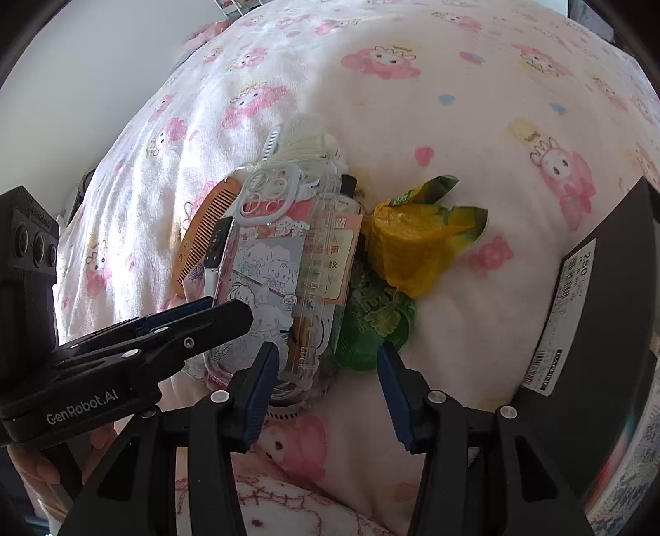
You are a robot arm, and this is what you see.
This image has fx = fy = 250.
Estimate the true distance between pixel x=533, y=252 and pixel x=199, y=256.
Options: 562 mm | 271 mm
271 mm

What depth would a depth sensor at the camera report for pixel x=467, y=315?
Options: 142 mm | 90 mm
142 mm

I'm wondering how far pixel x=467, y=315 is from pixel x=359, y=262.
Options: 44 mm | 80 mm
80 mm

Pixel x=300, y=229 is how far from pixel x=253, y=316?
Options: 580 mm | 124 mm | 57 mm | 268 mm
57 mm

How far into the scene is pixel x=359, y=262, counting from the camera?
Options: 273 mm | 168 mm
168 mm

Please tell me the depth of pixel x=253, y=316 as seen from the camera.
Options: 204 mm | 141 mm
141 mm

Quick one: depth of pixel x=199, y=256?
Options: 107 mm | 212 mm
212 mm

